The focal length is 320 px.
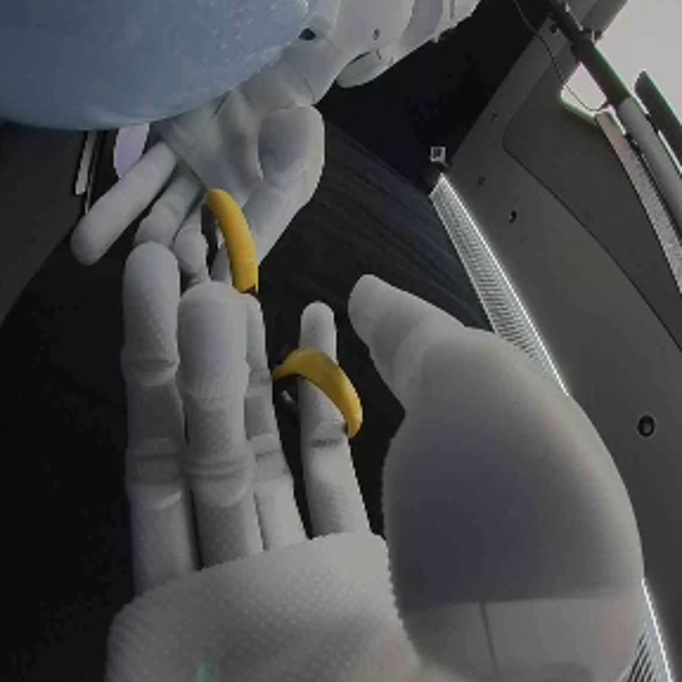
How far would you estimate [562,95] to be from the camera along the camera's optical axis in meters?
1.602

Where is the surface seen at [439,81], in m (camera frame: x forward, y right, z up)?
(2.245, 0.757, 1.722)

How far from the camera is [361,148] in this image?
229.4 cm

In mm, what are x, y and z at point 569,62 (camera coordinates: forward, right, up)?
(1558, 1509, 1600)

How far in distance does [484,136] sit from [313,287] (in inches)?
87.70

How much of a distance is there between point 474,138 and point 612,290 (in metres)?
1.712

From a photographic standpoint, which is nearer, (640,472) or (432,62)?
(640,472)

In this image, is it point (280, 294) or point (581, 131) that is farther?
point (581, 131)

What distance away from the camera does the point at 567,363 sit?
1.358 metres

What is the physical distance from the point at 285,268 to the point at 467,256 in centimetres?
159.5

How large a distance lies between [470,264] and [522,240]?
0.389 meters

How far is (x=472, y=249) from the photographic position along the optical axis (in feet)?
6.876

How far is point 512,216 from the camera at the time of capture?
74.81 inches

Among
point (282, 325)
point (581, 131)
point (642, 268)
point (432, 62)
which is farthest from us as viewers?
point (432, 62)

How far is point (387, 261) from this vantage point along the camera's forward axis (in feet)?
4.555

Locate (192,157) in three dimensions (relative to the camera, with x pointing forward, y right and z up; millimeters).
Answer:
(176, -91, 91)

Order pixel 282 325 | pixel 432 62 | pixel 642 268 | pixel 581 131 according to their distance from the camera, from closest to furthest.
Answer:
pixel 282 325, pixel 642 268, pixel 581 131, pixel 432 62

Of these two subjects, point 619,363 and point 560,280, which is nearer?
point 619,363

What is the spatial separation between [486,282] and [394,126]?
51.02 inches

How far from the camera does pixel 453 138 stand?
2520 millimetres

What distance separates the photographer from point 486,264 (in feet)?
6.439

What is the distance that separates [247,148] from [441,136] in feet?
9.249

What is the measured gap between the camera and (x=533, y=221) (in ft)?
5.700
